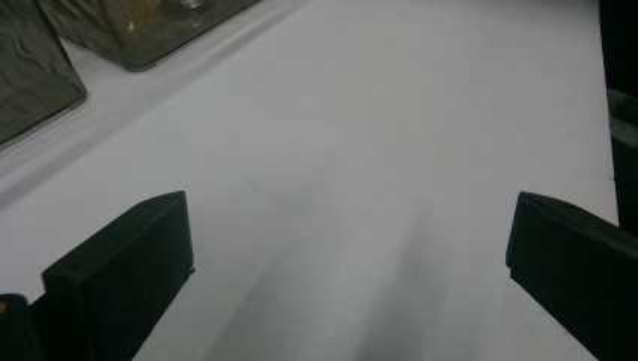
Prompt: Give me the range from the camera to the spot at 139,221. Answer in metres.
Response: About 0.068 m.

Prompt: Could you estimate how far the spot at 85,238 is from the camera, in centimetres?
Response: About 12.9 cm.

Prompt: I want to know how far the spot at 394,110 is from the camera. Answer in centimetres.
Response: About 19.8 cm.

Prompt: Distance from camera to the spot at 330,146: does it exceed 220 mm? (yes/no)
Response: No.

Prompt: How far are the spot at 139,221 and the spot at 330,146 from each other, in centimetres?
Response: About 11.7 cm.

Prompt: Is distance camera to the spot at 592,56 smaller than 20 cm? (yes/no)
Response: No.

